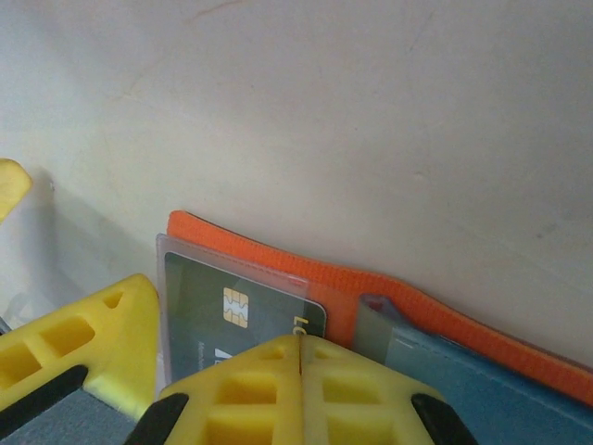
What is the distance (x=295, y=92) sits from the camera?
3.32 inches

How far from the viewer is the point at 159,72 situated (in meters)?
0.108

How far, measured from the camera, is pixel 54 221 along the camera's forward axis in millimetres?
183

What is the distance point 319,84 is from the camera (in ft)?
0.264

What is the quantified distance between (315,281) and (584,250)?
0.180ft

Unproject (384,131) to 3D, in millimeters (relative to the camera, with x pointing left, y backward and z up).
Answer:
(-18, -75, 19)

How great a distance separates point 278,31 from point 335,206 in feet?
0.138

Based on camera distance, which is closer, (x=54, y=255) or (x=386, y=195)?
(x=386, y=195)

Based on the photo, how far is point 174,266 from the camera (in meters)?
0.122

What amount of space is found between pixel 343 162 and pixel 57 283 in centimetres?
19.6

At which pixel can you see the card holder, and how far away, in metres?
(279,253), 0.098 metres

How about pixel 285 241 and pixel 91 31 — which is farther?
pixel 91 31

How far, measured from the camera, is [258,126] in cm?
9.3

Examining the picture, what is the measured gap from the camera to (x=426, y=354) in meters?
0.076

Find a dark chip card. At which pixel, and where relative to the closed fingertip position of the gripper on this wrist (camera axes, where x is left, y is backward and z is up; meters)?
(243, 314), offset (0.017, -0.015, 0.006)

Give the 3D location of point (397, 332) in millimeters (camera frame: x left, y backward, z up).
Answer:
(-22, -78, -24)

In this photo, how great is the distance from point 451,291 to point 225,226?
2.58 inches

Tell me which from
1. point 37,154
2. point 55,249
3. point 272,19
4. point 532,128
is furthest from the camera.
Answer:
point 55,249

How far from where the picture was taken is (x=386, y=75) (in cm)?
7.2
